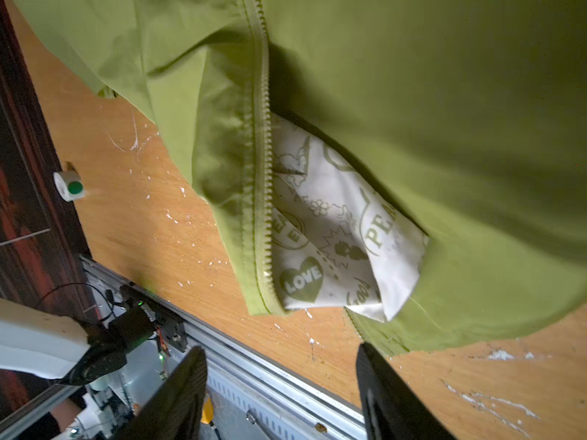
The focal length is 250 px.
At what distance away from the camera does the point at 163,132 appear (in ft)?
0.670

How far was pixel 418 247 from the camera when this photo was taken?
0.514ft

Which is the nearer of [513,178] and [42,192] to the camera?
[513,178]

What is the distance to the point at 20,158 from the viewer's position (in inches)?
19.02

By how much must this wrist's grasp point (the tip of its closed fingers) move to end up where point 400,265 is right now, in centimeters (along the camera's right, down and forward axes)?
(7.2, -2.4, 6.0)

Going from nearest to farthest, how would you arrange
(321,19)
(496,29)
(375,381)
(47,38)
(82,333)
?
(375,381)
(496,29)
(321,19)
(47,38)
(82,333)

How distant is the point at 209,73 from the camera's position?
6.14 inches

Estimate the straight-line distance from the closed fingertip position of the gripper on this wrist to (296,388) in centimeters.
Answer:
26.4

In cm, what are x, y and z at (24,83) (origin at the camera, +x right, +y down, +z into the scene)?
(-56.0, -26.5, 47.1)

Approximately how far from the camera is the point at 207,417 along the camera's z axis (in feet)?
1.422

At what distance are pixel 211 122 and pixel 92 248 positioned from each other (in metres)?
0.589

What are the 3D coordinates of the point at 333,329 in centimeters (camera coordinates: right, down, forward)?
(3.9, 10.2, 25.1)

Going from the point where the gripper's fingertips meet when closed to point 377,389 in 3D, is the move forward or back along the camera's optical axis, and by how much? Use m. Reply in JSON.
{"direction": "back", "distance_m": 0.023}

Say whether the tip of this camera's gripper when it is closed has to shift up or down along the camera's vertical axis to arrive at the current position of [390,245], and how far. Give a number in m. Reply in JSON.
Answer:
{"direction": "up", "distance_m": 0.035}

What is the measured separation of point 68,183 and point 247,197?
1.669 feet

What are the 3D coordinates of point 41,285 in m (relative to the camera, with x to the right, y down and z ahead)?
(-0.598, 0.146, 0.544)

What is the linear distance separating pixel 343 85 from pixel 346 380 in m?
0.262

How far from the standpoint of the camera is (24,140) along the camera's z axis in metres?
0.484

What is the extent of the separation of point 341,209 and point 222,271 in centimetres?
19.8

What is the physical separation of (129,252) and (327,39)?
0.470 meters

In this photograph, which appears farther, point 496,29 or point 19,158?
point 19,158

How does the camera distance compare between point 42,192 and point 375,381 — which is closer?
point 375,381

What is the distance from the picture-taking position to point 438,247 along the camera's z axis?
0.160 m

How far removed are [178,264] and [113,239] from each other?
0.685 feet

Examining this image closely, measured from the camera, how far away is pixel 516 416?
19.1 centimetres

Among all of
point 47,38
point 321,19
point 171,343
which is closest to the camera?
point 321,19

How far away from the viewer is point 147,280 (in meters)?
0.441
